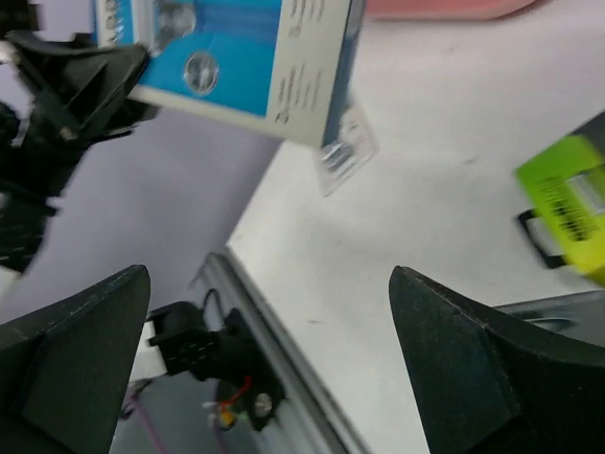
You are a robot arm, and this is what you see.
1. left/right distance from the fingertips to the box @ (252, 45)
Use centimetres. Answer in JSON. Count left as positive.
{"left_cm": 0.8}
2. How far past the fingertips, in the pointing direction, is the box @ (252, 45) (centimetres)? Answer in JSON.
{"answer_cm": 15.9}
